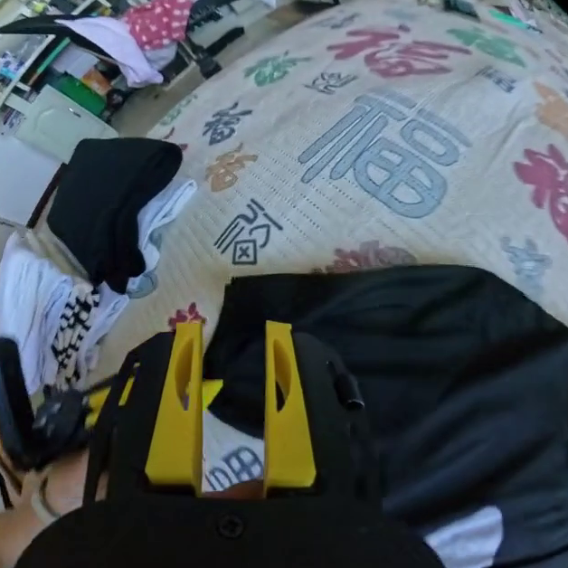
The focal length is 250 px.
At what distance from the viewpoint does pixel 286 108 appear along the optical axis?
11.58 inches

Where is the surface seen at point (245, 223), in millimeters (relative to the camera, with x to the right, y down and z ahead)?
(-37, -61, 254)

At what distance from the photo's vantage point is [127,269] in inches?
10.25

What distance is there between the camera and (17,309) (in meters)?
0.198

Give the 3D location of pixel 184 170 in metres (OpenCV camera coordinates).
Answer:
(-0.129, -0.160, 0.316)

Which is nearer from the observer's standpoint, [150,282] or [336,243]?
[336,243]

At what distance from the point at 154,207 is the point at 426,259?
0.930ft

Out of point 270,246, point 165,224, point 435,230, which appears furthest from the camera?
point 165,224

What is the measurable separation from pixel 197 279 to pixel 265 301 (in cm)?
8.3

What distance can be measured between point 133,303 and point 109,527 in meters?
0.295

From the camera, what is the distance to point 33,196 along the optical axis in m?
1.549

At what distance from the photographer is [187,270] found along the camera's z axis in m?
0.262

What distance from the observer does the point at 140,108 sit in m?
1.514

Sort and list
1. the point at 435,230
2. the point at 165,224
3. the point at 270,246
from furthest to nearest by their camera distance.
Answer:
the point at 165,224 → the point at 270,246 → the point at 435,230

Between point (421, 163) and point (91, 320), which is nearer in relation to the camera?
point (421, 163)

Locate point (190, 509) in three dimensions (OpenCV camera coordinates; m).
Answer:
(-0.018, 0.047, 0.037)

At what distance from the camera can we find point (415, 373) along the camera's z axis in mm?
172

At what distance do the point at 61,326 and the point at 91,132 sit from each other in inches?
73.97

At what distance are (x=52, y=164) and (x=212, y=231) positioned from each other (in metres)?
2.478

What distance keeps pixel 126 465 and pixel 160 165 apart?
0.887ft

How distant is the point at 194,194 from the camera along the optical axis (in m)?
0.292

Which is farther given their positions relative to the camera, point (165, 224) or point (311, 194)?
point (165, 224)

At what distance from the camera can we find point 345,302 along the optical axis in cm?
19.9
